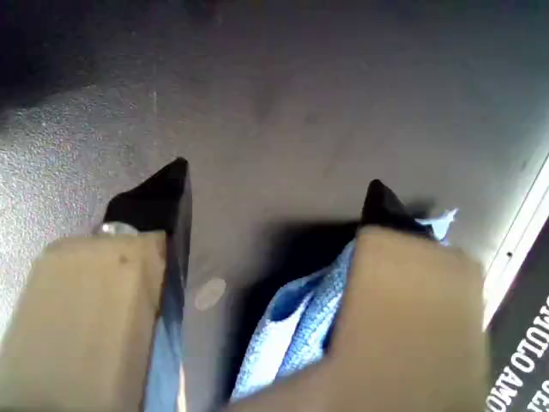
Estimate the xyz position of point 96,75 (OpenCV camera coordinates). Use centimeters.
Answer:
(-3.2, -2.8, 9.1)

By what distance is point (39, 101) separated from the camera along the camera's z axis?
0.09m

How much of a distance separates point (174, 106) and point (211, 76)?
0.01 meters

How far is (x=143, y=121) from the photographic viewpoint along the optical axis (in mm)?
102

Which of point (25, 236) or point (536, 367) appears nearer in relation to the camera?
point (25, 236)

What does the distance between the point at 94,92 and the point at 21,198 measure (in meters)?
0.03

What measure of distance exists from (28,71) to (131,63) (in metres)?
0.02

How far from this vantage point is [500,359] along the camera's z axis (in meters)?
0.60

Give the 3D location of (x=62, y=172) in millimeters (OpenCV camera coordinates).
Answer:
(-41, -9, 97)

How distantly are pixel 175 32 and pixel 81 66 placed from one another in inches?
0.84

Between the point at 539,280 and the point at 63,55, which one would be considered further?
the point at 539,280

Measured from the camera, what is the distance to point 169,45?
0.10m

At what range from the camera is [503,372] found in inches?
23.59

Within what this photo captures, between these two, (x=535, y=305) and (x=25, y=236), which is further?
(x=535, y=305)

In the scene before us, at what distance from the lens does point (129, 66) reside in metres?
0.09

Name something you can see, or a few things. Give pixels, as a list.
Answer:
- cloth (296,321)

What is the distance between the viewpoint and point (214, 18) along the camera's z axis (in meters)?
0.10

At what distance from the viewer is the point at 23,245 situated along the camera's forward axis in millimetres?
100
